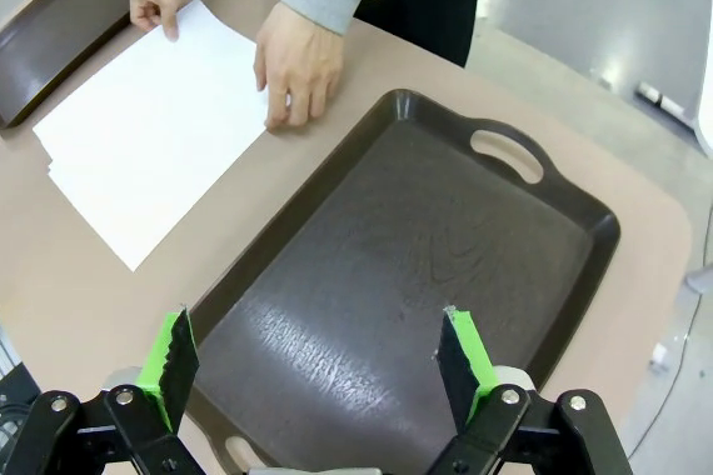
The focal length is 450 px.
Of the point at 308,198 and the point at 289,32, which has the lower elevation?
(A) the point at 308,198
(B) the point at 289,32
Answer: A
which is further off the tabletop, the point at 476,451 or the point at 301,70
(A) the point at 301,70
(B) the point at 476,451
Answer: B
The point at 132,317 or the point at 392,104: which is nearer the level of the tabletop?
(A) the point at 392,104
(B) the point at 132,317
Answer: B
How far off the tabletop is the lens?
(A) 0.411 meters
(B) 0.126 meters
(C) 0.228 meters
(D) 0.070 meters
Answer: A
